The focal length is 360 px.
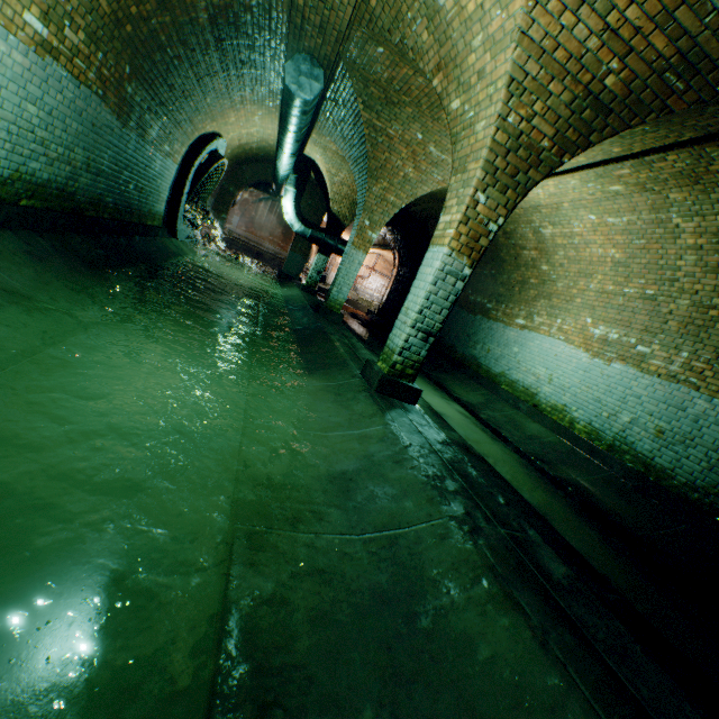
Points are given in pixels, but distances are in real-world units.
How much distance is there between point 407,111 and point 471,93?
10.7ft

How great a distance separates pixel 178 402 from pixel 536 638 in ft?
9.57

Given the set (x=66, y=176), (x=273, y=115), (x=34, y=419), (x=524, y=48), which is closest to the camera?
(x=34, y=419)

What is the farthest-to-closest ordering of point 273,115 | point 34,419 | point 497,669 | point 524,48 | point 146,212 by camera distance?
point 273,115 → point 146,212 → point 524,48 → point 34,419 → point 497,669

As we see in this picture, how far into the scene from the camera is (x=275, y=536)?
6.44 ft

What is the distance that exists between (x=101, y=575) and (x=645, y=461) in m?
7.48

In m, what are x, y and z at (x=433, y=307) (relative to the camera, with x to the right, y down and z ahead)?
(0.88, -0.63, 4.31)

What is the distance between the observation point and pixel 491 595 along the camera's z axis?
5.84ft

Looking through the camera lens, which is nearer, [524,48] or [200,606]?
[200,606]

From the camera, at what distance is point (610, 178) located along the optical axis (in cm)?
572

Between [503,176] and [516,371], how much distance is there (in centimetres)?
643

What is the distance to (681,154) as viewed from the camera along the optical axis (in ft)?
15.0

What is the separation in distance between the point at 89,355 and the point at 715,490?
797 centimetres

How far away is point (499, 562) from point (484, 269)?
10991 millimetres

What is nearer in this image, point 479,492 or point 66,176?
point 479,492

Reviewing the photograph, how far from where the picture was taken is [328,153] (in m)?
11.1

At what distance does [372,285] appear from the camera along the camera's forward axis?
3459 cm

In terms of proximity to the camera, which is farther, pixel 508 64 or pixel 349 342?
pixel 349 342

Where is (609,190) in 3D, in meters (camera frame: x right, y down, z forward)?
(4.22, -2.85, 6.07)

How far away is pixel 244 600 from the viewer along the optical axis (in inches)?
61.1

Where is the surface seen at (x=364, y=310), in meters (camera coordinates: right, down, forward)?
(0.46, -4.45, 32.72)

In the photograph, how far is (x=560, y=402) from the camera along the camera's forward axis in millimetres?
7883

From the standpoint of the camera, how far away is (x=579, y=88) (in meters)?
3.39
